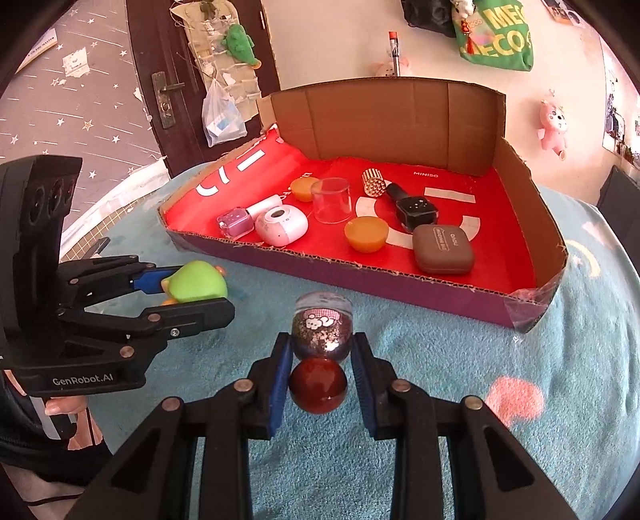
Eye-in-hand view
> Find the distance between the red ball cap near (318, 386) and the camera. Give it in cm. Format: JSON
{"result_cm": 9.2}
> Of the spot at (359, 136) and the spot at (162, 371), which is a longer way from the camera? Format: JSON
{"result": "spot at (359, 136)"}
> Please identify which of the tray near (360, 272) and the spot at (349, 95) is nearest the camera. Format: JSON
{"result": "tray near (360, 272)"}
